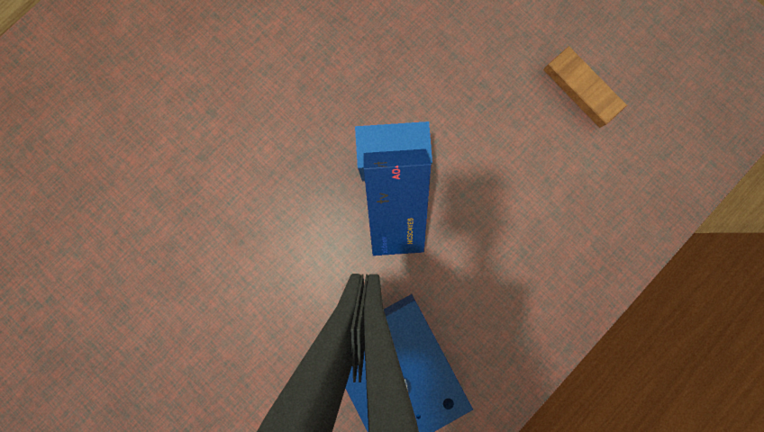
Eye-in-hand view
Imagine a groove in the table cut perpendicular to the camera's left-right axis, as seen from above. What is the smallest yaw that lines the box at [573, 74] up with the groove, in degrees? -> 45°
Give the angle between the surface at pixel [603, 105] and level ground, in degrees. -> 0°
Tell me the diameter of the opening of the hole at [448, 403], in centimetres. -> 1.0 cm
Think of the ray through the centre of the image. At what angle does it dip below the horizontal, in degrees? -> 86°
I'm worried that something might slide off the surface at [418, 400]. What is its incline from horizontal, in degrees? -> 0°
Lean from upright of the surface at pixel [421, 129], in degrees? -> 90°
